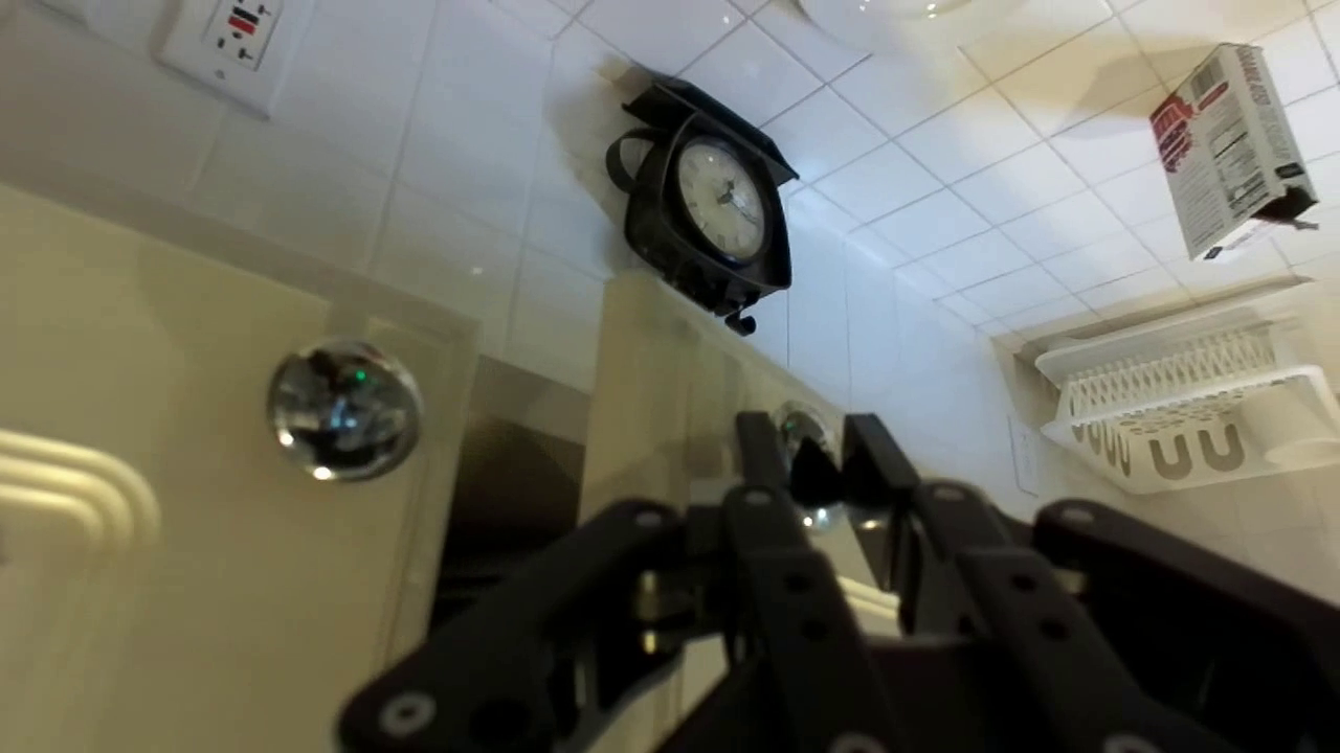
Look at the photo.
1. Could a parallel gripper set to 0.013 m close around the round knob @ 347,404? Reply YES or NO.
NO.
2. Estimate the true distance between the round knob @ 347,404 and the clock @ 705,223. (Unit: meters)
Around 0.578 m.
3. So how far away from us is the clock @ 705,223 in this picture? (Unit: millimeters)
Somewhere near 713 mm.
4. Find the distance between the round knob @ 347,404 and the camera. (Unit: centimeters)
16.3 cm.
